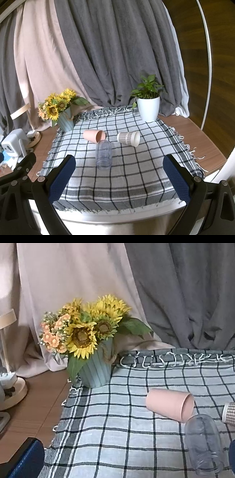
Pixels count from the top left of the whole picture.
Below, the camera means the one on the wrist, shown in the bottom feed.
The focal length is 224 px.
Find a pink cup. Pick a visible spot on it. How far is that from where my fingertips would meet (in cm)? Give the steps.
Where the fingertips would meet: at (136, 434), depth ≈ 13.1 cm
Pink cup: at (170, 404), depth ≈ 51.8 cm
Forward = object depth - fingertip depth = 51.8 - 13.1 = 38.7 cm
Right of the fingertips ≈ 7.9 cm
Down from the fingertips ≈ 3.1 cm
Straight-line distance = √(forward² + right² + down²) = √(38.7² + 7.9² + 3.1²) = 39.6 cm
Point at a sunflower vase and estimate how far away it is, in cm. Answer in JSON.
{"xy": [95, 368], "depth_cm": 67.0}
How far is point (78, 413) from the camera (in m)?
0.593
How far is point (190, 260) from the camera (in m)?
0.612
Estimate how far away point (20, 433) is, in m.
0.535
